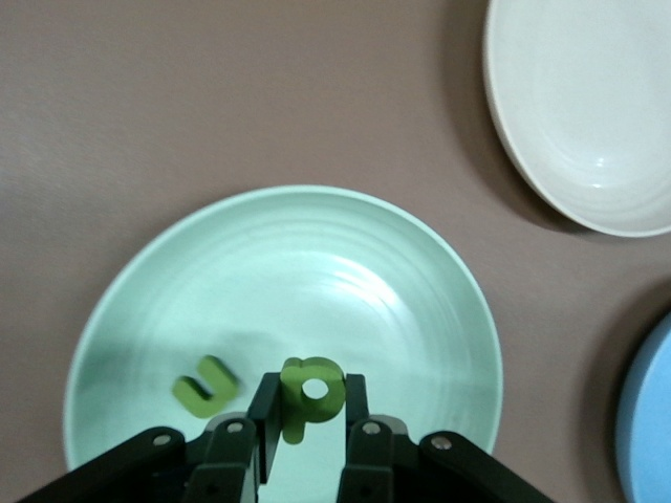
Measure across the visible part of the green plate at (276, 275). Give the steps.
Real size ≈ 18.1 cm
Edges: (84, 331), (489, 314)
Size in the image = √((489 - 84)² + (331 - 314)²) = 405 px
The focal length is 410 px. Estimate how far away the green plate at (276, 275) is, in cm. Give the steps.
Depth = focal length × real size / size in the image = 410 × 18.1 / 405 = 18.3 cm
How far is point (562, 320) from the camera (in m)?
0.25
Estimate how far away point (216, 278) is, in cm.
19.0
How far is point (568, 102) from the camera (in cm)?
23.9
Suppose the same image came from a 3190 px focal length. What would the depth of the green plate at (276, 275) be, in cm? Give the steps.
Depth = focal length × real size / size in the image = 3190 × 18.1 / 405 = 142.6 cm
